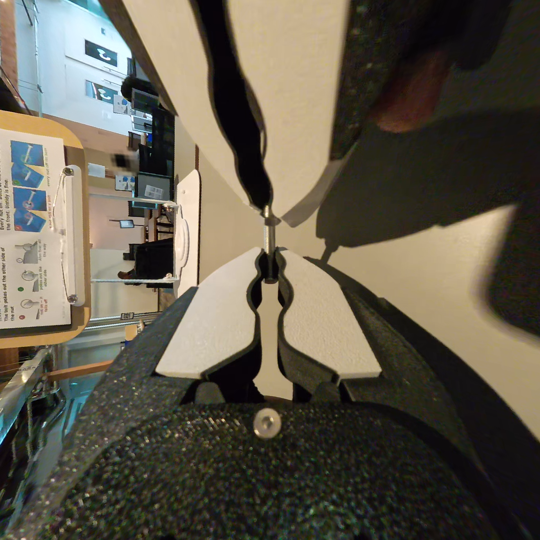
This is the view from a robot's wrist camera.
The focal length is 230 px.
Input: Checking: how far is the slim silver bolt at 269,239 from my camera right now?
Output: 0.113 m
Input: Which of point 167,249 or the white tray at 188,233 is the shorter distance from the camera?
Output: The white tray at 188,233
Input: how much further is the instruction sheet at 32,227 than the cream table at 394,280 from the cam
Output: 0.230 m
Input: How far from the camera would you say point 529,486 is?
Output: 0.069 m
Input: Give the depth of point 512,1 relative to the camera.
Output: 0.072 m
